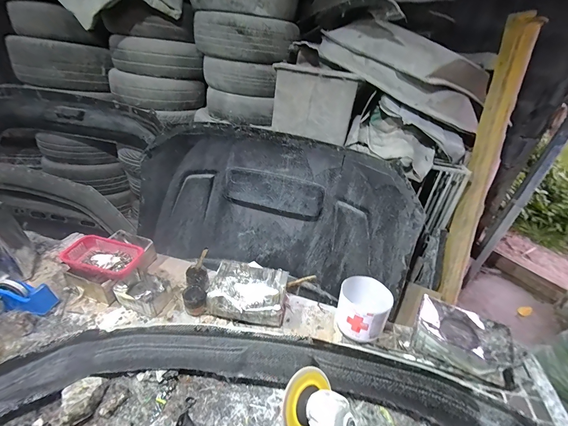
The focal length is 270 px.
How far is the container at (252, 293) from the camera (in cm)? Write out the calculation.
Endpoints: (206, 293), (285, 308)
Physical size ~ 26.6 cm
Size in pixels = sqrt((285 - 206)**2 + (308 - 293)**2) = 80 px
Depth = focal length * physical size / size in pixels = 270 * 26.6 / 80 = 89.8 cm
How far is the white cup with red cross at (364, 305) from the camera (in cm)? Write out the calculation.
Endpoints: (363, 275), (363, 343)
Physical size ~ 21.1 cm
Size in pixels = 343 - 275 = 68 px
Depth = focal length * physical size / size in pixels = 270 * 21.1 / 68 = 83.8 cm
